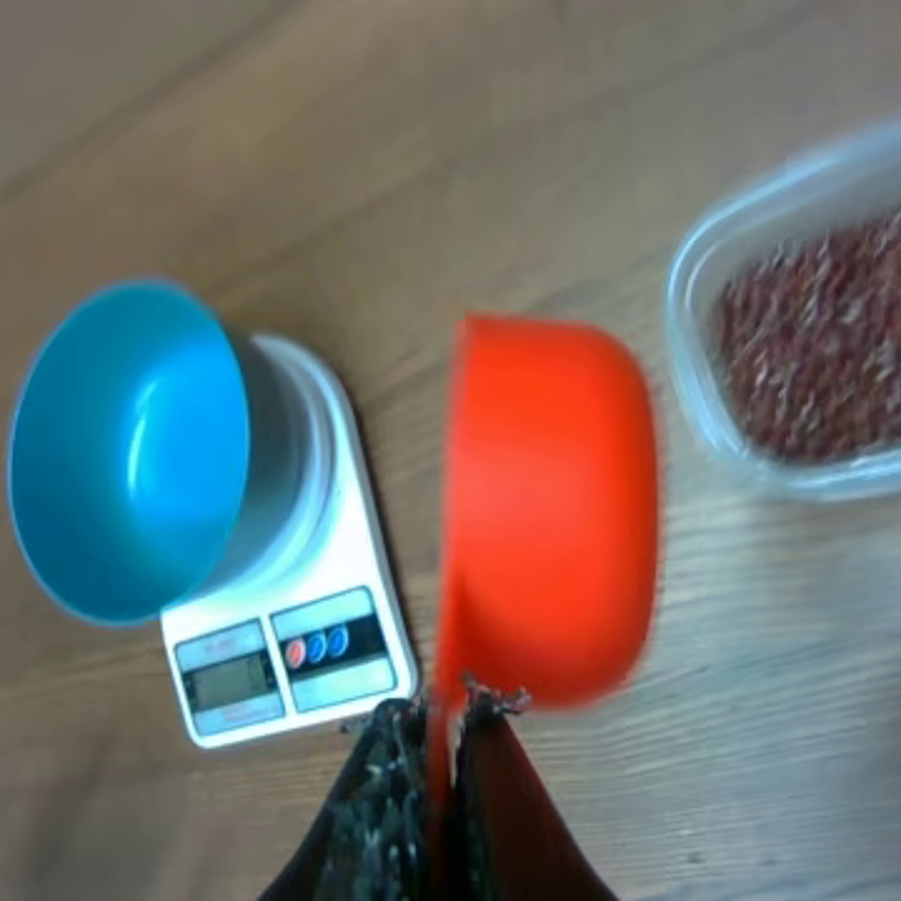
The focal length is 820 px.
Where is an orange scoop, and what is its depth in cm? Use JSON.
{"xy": [551, 491], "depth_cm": 9.5}
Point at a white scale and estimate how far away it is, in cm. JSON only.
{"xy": [291, 659], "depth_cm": 43.3}
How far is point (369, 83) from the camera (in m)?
0.48
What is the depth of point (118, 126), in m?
0.57
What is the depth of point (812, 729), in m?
0.33
